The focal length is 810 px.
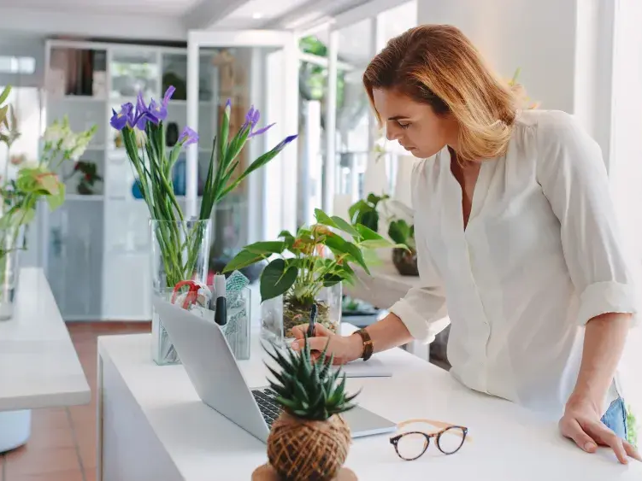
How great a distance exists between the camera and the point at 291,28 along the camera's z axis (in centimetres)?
600

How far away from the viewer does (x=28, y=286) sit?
9.90 ft

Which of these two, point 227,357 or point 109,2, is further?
point 109,2

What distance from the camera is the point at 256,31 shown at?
5822mm

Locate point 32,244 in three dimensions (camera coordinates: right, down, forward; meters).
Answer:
(-2.57, 0.04, 7.09)

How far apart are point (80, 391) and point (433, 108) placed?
0.87 metres

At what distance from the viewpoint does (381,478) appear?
1118 mm

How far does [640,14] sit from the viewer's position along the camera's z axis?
3020mm

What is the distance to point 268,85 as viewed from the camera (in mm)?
6098

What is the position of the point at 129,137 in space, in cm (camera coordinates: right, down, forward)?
(-41, -22, 171)

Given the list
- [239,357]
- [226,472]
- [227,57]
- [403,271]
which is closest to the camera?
[226,472]

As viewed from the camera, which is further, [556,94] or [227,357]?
[556,94]

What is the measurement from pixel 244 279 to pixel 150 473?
0.51 meters

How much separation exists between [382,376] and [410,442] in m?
0.46

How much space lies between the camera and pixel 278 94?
610cm

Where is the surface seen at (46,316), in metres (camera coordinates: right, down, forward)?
(-0.82, 0.23, 2.39)

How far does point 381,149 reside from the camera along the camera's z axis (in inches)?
169

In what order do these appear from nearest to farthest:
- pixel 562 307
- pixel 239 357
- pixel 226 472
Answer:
pixel 226 472 < pixel 562 307 < pixel 239 357

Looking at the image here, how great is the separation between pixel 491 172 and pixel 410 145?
0.16 m

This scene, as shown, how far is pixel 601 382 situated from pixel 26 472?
106 inches

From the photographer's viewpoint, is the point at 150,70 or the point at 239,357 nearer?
the point at 239,357

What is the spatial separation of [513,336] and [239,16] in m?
4.88

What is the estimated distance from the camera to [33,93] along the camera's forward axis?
712 centimetres
